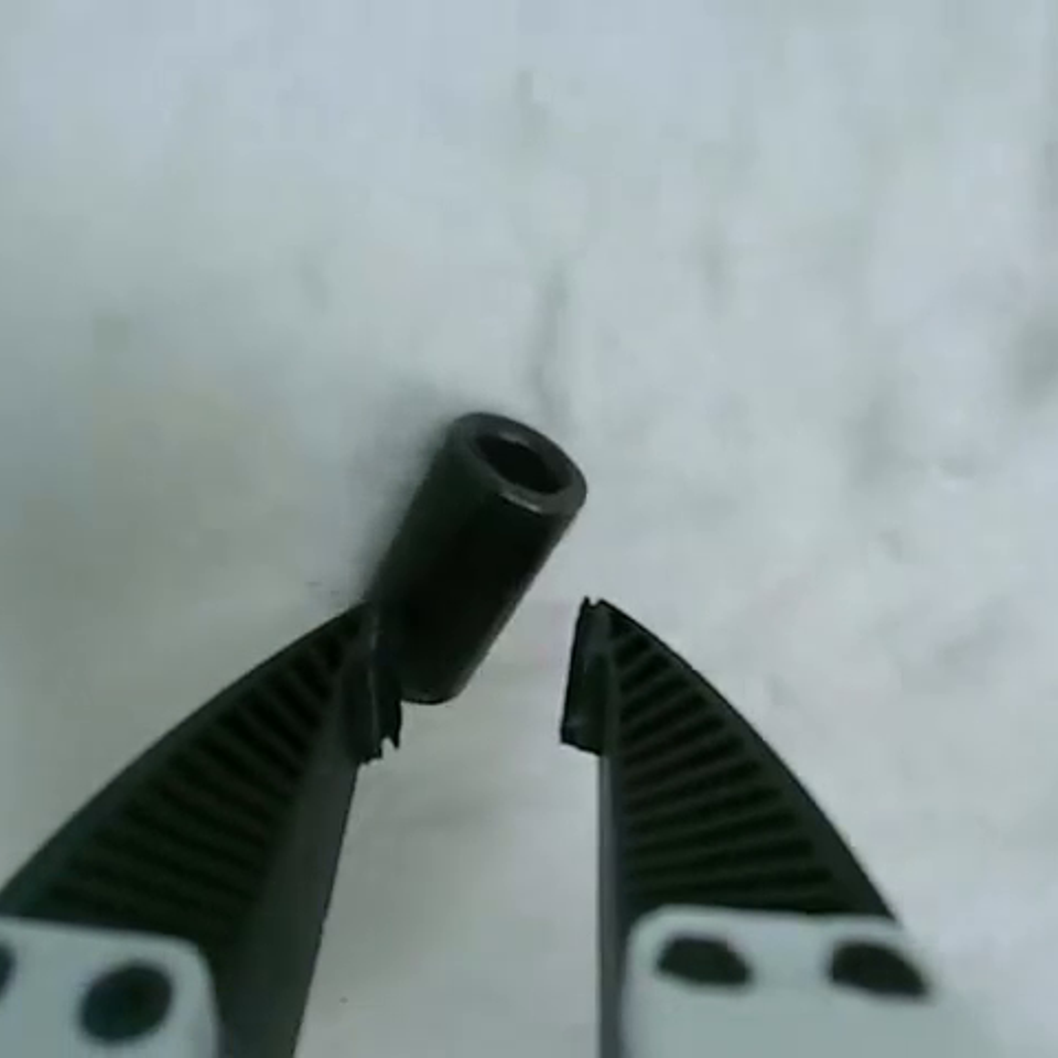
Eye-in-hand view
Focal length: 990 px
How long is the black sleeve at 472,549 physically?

3.7 centimetres

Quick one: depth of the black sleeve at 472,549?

11.8 centimetres

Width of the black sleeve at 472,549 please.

1.8 centimetres

